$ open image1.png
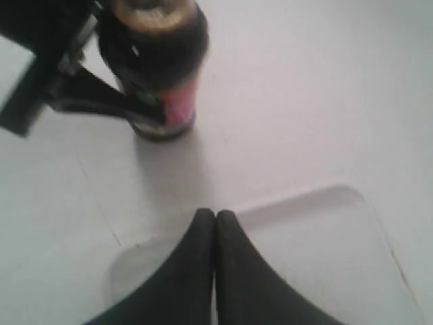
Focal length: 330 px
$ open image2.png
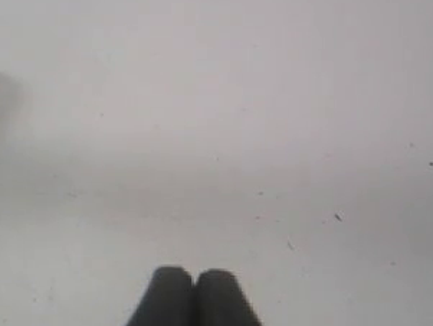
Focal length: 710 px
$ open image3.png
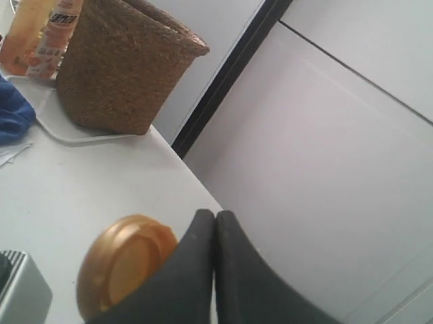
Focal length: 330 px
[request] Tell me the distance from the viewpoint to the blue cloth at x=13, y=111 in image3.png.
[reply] 19.8 in
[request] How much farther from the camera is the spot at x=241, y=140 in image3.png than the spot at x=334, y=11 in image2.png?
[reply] 22.7 in
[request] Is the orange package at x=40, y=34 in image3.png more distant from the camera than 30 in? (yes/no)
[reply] No
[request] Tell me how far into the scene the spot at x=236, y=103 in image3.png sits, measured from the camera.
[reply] 44.3 in
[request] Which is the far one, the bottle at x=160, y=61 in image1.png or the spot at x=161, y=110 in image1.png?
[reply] The spot at x=161, y=110 in image1.png
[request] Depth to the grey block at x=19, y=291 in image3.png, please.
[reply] 5.0 in
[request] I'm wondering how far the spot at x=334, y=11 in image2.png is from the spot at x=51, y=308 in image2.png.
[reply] 13.7 in
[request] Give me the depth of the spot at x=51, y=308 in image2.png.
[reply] 12.2 in
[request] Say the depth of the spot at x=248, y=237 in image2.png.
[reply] 13.9 in
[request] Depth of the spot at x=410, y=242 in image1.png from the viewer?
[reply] 13.1 in
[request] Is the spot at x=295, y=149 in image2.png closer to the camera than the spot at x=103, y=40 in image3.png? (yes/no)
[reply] Yes
